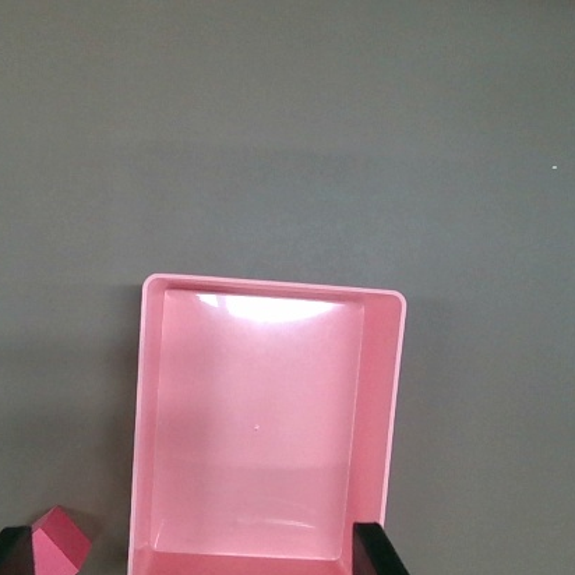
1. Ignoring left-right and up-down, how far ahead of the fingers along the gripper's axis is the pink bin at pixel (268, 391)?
The forward offset of the pink bin from the gripper's fingertips along the approach axis is 0.424 m.
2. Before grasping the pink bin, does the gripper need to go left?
no
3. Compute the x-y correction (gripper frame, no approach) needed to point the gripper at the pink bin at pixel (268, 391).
To center the pink bin at pixel (268, 391) on the tool axis, the gripper moves 0.058 m right and 0.049 m down.
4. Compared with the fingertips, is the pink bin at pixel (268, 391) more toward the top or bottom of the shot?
The pink bin at pixel (268, 391) is closer to the top edge than the fingertips.
